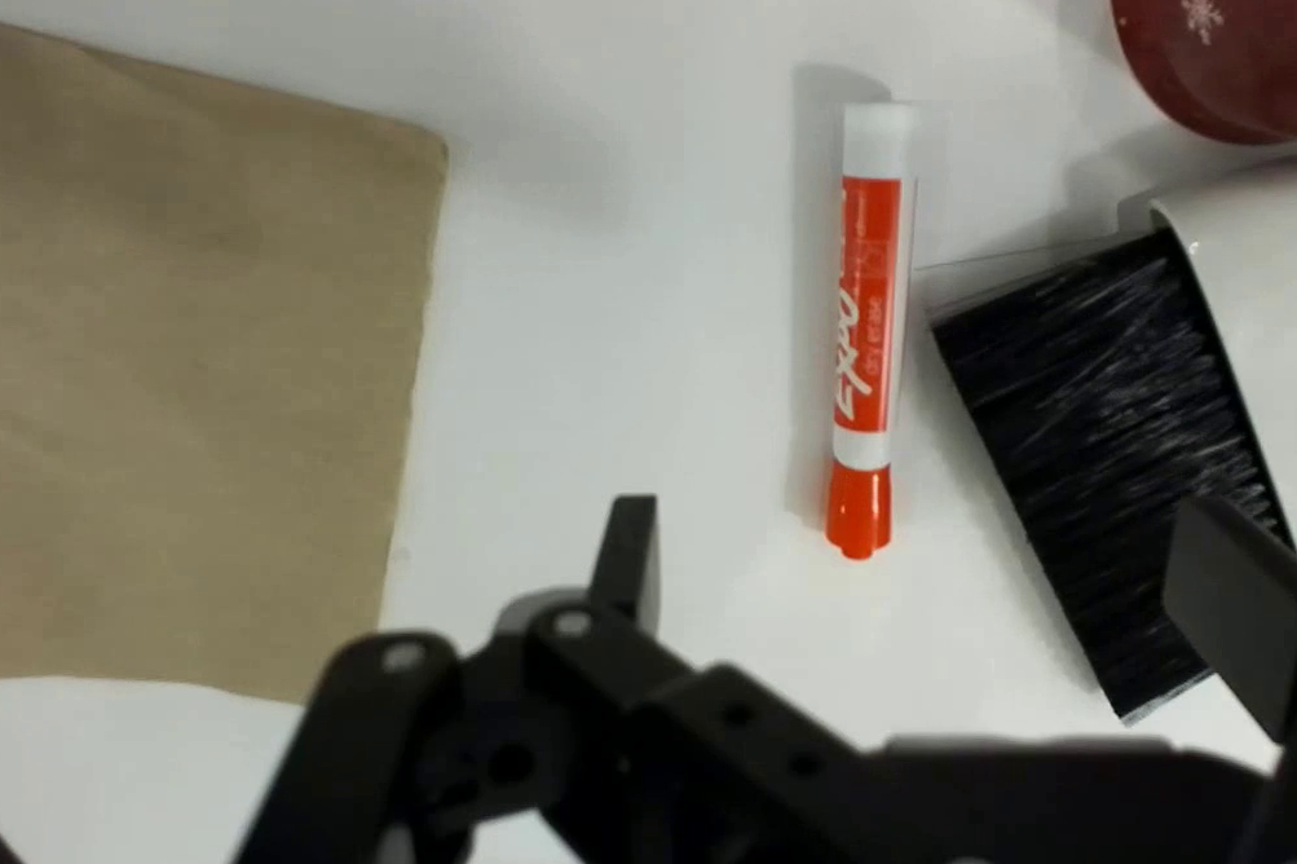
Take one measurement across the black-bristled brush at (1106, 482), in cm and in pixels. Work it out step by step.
True size ≈ 6.4 cm
Endpoints: (1021, 524), (1248, 415)
Apparent size = √((1248 - 1021)² + (524 - 415)²) = 252 px
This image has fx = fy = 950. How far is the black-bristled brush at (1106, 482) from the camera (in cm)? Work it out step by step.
Depth = focal length × true size / apparent size = 950 × 6.4 / 252 = 24.1 cm
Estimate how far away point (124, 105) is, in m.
0.213
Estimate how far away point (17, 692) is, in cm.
26.2
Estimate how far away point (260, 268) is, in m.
0.228
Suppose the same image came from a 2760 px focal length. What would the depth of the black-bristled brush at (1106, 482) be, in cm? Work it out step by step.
Depth = focal length × true size / apparent size = 2760 × 6.4 / 252 = 70.1 cm
